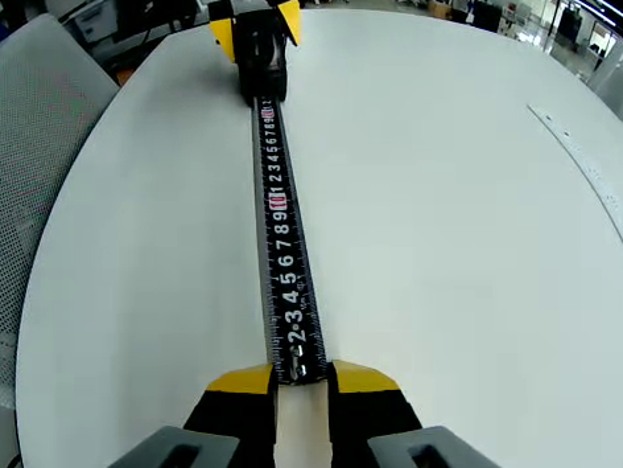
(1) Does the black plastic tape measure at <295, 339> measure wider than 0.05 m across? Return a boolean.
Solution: false
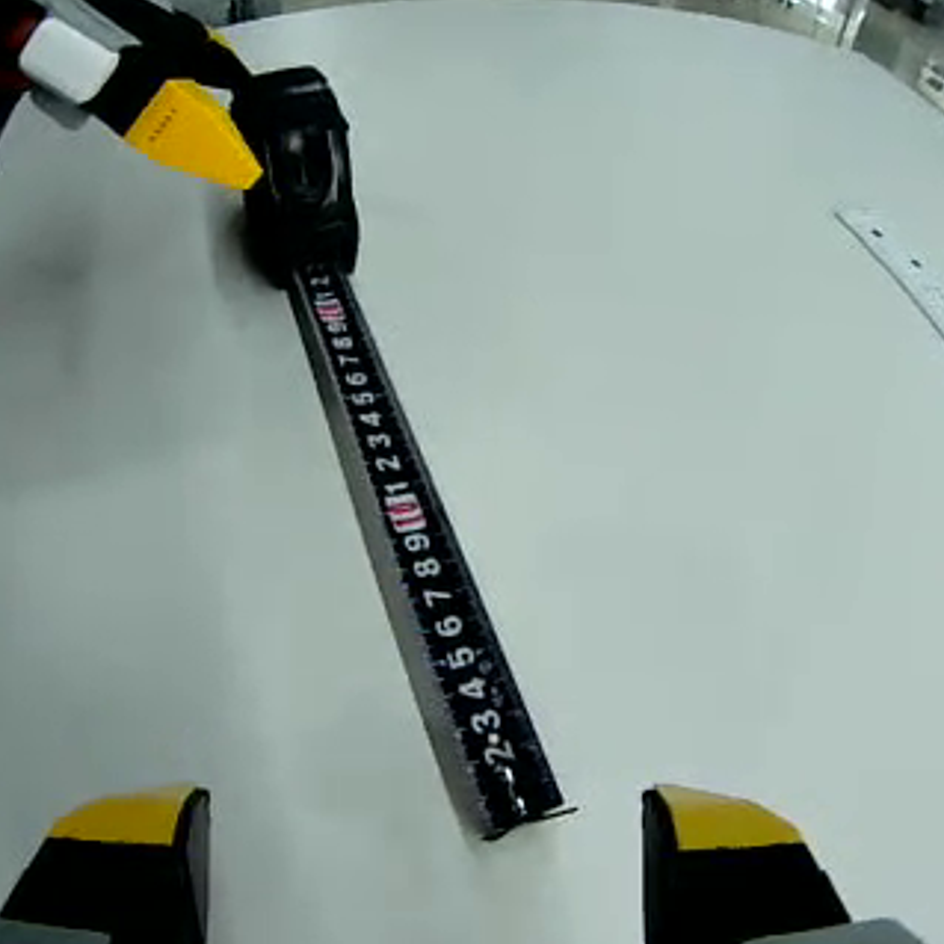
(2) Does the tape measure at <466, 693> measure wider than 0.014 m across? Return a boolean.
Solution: true
